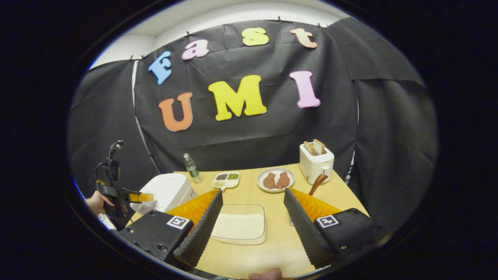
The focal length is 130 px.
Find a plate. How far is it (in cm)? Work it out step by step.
Location: (275, 170)
Opposite edges: (256, 180), (294, 180)
Span in the image = 294 - 256 = 38 px
Physical span ≈ 19.9 cm
Distance from the camera = focal length * physical span / span in the image = 130 * 19.9 / 38 = 68.1 cm
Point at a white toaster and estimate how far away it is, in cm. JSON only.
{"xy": [315, 164], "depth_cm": 48.3}
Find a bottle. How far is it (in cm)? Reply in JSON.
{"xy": [191, 166], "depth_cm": 65.4}
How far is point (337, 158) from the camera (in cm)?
85.6
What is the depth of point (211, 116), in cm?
82.8
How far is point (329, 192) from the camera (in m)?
0.438
